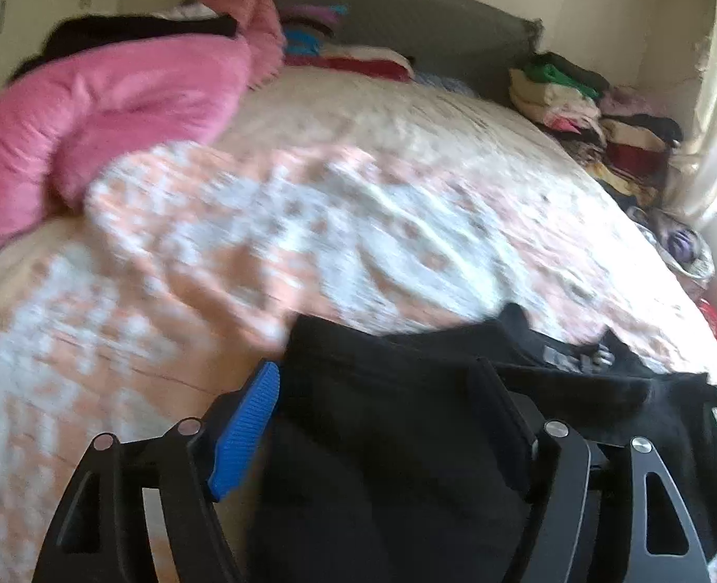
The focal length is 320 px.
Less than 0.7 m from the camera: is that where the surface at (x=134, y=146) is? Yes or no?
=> yes
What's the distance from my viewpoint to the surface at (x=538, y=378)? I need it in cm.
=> 16.6 cm, roughly.
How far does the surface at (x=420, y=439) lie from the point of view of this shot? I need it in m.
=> About 0.139 m.
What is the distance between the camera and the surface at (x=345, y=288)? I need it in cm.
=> Estimated at 24.1 cm.
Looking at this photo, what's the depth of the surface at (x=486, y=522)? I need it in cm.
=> 11.4 cm from the camera.
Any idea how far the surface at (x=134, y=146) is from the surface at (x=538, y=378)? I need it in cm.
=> Looks like 44.2 cm.
